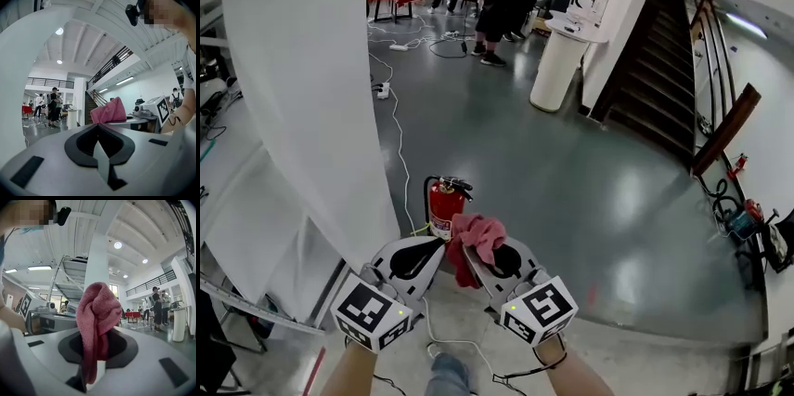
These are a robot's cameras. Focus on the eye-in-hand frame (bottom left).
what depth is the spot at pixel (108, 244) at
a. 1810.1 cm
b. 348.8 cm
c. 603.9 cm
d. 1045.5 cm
b
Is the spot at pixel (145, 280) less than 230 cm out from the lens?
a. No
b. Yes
a
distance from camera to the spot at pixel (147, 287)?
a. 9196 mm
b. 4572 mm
b
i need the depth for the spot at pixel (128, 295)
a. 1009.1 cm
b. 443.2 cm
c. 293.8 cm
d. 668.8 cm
d
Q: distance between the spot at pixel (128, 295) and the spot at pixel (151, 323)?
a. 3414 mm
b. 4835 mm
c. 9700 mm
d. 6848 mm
b
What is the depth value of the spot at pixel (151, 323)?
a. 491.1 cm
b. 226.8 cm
b
